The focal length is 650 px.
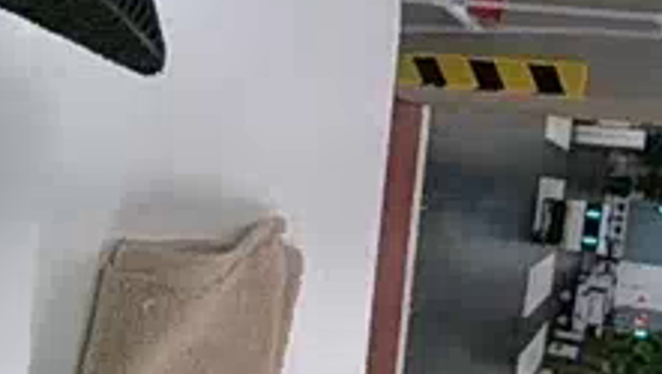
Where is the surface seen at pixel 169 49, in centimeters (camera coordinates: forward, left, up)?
(33.8, 7.7, 6.6)

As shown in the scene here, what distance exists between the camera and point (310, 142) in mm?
459

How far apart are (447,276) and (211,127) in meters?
3.553

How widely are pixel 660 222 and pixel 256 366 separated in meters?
14.122

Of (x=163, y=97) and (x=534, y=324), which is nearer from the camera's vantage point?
(x=163, y=97)

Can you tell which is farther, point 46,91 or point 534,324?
point 534,324

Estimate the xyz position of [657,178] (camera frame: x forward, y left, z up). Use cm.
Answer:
(1263.5, -672.6, 21.7)

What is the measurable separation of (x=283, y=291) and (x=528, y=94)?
68.63 inches

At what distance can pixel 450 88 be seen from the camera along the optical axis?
2.124 m

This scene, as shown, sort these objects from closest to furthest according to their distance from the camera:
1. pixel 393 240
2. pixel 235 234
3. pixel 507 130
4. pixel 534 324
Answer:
pixel 235 234
pixel 393 240
pixel 507 130
pixel 534 324

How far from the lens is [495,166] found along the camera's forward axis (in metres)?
4.573

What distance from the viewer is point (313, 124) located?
1.507 feet

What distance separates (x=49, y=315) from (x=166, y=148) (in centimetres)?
9.9

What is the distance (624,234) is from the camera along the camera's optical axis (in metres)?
13.037

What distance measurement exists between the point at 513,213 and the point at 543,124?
1279mm

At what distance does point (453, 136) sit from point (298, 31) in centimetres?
325.6

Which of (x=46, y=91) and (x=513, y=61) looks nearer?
(x=46, y=91)

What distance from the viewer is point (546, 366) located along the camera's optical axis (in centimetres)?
803.9

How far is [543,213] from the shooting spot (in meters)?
6.732

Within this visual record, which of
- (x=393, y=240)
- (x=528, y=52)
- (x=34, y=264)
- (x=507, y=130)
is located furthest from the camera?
(x=507, y=130)

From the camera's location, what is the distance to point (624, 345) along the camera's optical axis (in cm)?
859.1

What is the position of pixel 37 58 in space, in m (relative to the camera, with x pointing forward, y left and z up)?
(0.275, 0.112, 0.049)

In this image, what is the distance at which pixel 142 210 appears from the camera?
32.9 centimetres
